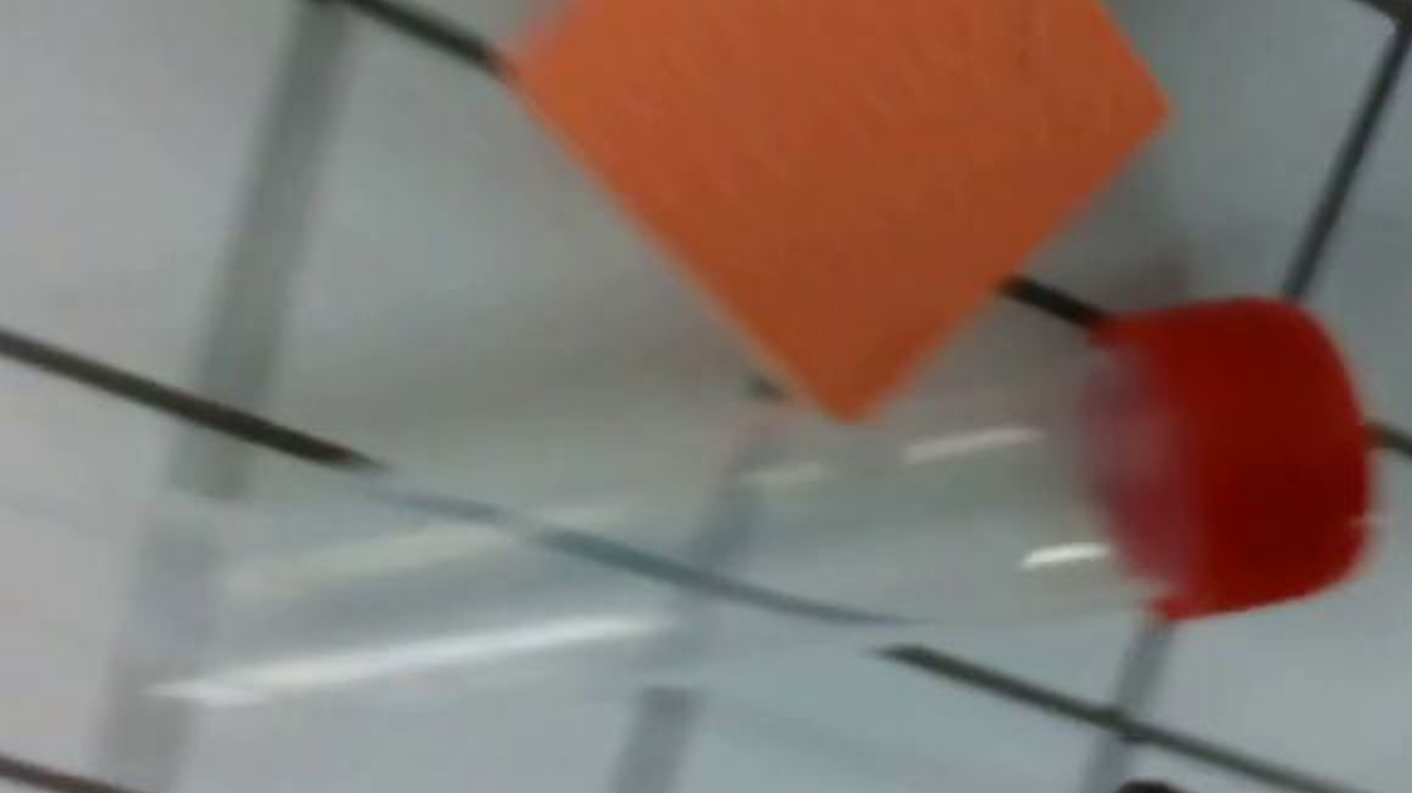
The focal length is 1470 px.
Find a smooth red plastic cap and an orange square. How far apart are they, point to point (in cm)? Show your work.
Smooth red plastic cap: at (1230, 451), depth ≈ 15.0 cm
Orange square: at (828, 100), depth ≈ 13.3 cm
Difference across the image ≈ 5.2 cm
Depth difference = 15.0 − 13.3 = 1.7 cm
Distance = √(difference across the image² + depth difference²) = √(5.2² + 1.7²) = 5.5 cm
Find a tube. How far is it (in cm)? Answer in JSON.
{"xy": [729, 536], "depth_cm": 15.9}
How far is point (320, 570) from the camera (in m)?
0.155
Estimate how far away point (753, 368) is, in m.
0.155
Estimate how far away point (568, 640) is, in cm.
16.0
